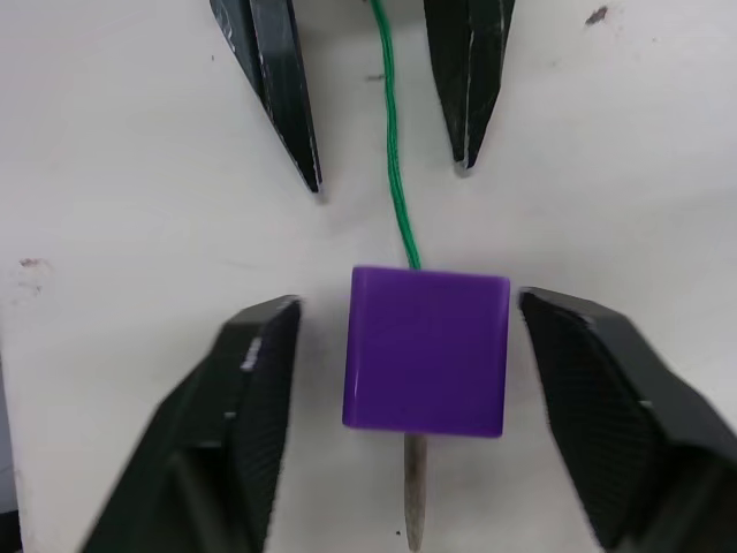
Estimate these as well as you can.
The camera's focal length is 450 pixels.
Prompt: Compute the depth of the spot at column 489, row 98 in camera coordinates.
[A] 0.10 m
[B] 0.25 m
[C] 0.16 m
[D] 0.39 m
Response: [A]

Prompt: Guess how far the spot at column 569, row 289 is from the lens.
[A] 0.03 m
[B] 0.05 m
[C] 0.11 m
[D] 0.07 m
Response: [C]

Prompt: Work out how far the spot at column 294, row 74 is from the spot at column 569, row 289.
[A] 0.18 m
[B] 0.08 m
[C] 0.12 m
Response: [B]

Prompt: how far away is the spot at column 473, row 136 from the camera in this shot
[A] 0.46 m
[B] 0.10 m
[C] 0.22 m
[D] 0.05 m
Response: [B]

Prompt: What's the distance to the spot at column 294, row 74 from the camera position?
[A] 0.06 m
[B] 0.16 m
[C] 0.09 m
[D] 0.26 m
Response: [C]

Prompt: please estimate depth for the spot at column 152, row 275
[A] 0.04 m
[B] 0.18 m
[C] 0.11 m
[D] 0.07 m
Response: [C]

Prompt: whether the spot at column 263, row 515 is farther from the viewer than the spot at column 92, row 366
[A] Yes
[B] No
Response: [B]

Prompt: Please compute the straight-line distance between the spot at column 489, row 98 and the spot at column 152, row 275.
[A] 0.03 m
[B] 0.02 m
[C] 0.09 m
[D] 0.05 m
Response: [C]

